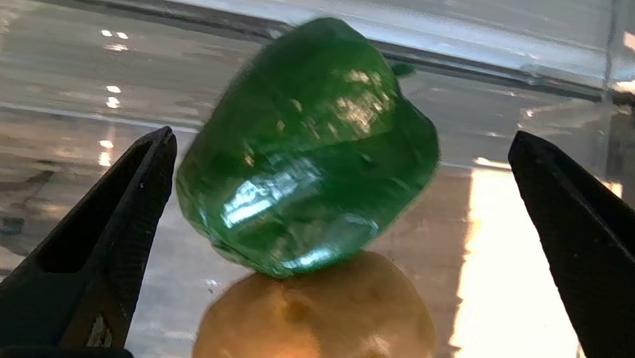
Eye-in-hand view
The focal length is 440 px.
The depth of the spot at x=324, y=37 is 13.6 cm.
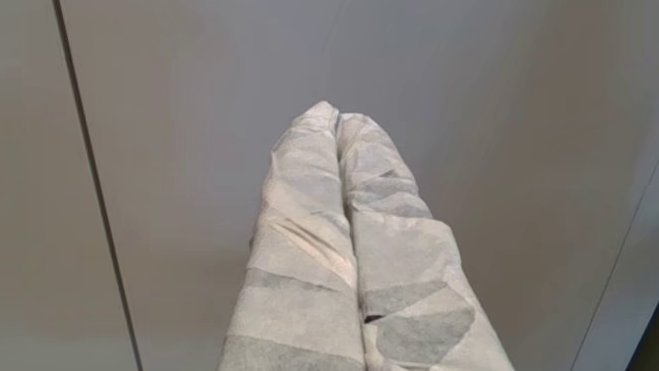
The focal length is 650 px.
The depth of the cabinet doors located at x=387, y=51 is 48.0 cm.
